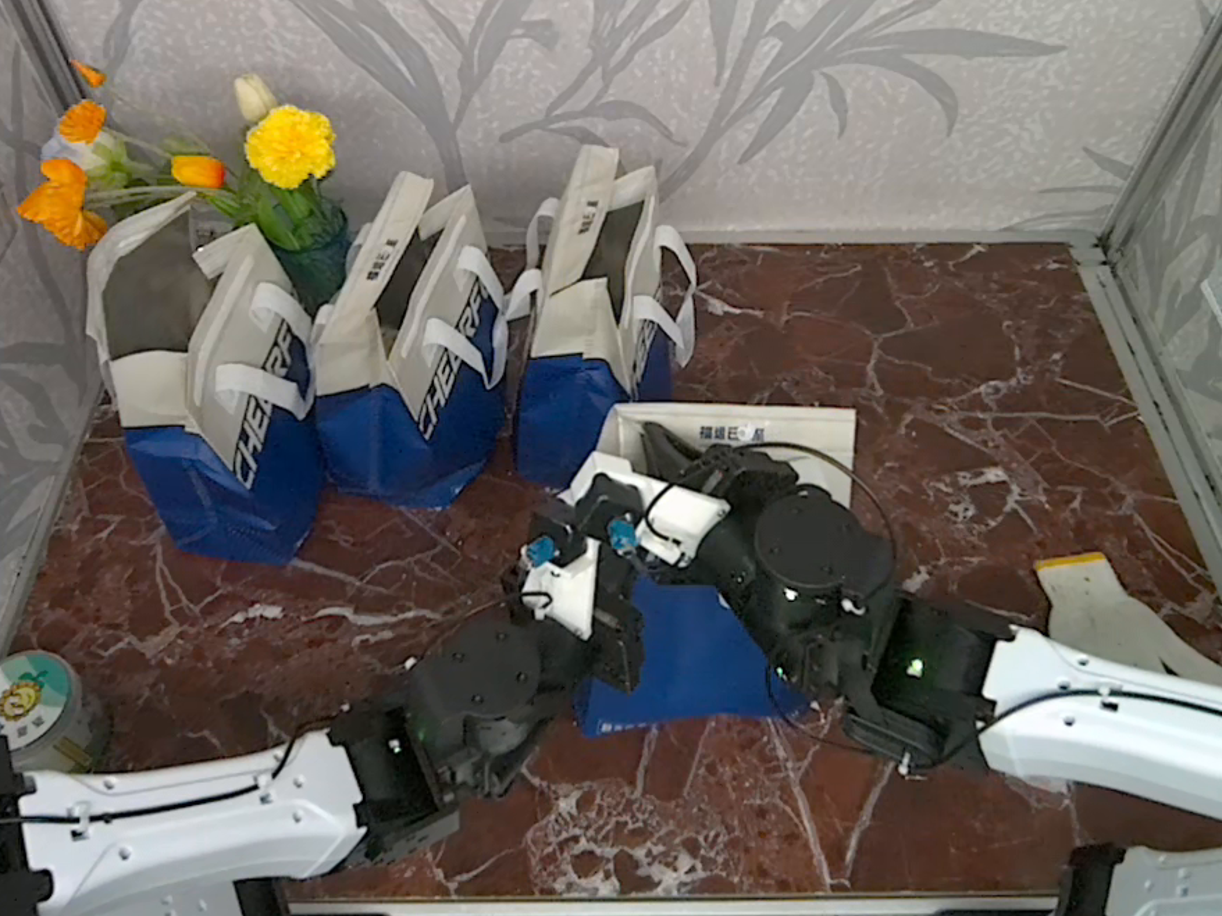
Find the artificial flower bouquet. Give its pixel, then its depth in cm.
(91, 175), 92.8 cm
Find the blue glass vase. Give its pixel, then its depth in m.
(312, 234), 0.996 m
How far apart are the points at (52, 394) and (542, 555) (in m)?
0.721
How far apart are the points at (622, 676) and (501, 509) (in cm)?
35.1
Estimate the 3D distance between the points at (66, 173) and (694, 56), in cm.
62.5
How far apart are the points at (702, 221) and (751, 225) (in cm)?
6.2
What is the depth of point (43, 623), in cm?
93.0
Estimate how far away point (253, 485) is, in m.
0.846
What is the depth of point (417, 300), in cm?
83.9
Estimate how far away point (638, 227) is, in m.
0.879
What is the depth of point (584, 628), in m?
0.655
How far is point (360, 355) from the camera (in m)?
0.839
